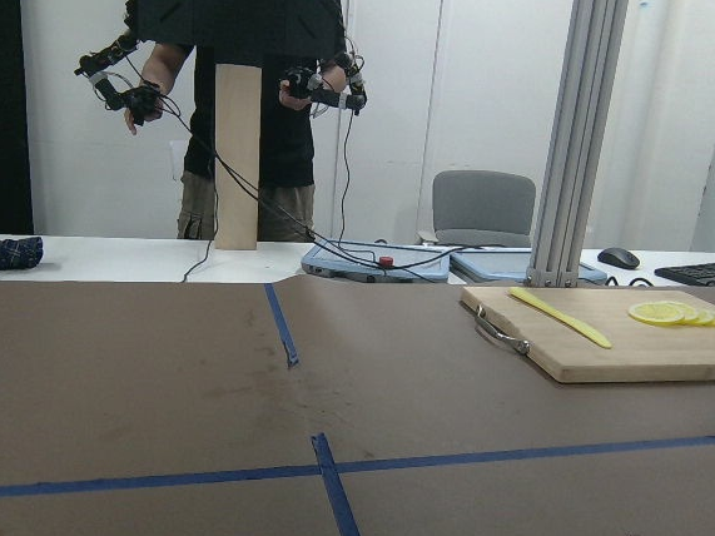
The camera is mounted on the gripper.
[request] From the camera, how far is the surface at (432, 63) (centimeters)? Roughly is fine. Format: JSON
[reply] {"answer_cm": 264}
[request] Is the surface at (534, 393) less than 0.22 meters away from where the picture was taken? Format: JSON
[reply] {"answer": false}
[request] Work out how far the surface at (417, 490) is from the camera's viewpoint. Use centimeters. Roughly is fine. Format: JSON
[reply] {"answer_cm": 35}
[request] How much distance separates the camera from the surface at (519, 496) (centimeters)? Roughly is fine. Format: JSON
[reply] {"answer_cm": 35}
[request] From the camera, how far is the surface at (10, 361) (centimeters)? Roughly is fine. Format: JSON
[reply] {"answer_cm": 47}
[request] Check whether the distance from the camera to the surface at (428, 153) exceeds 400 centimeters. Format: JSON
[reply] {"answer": false}
